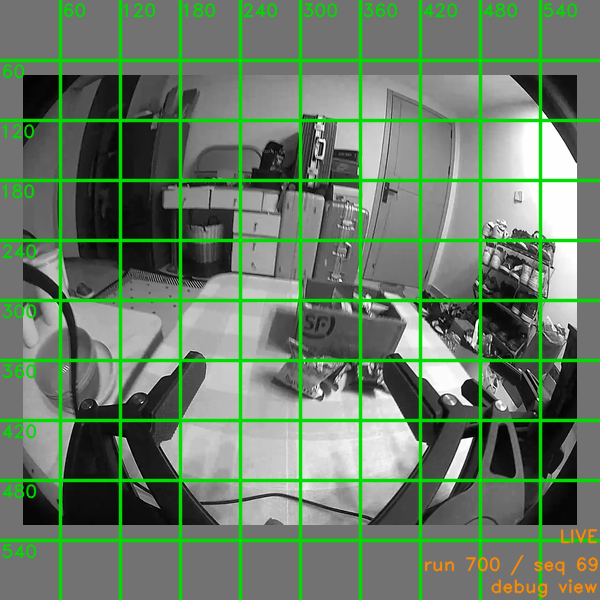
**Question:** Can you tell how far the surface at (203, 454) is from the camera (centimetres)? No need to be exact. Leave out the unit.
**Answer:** 20

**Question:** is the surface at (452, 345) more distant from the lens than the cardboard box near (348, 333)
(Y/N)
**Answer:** Y

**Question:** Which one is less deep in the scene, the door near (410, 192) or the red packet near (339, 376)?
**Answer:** red packet

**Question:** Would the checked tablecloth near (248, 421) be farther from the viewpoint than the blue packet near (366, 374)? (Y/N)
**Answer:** N

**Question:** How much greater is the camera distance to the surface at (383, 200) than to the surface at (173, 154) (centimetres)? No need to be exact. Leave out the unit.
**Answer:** 46

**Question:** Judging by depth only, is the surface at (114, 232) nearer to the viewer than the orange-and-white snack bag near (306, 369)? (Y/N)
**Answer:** N

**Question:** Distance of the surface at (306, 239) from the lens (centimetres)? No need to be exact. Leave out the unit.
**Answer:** 156

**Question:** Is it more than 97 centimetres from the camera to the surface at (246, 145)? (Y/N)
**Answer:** Y

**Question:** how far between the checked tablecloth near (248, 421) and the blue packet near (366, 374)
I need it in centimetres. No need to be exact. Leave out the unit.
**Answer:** 22

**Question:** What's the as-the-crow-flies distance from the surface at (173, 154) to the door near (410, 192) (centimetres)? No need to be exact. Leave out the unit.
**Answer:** 236

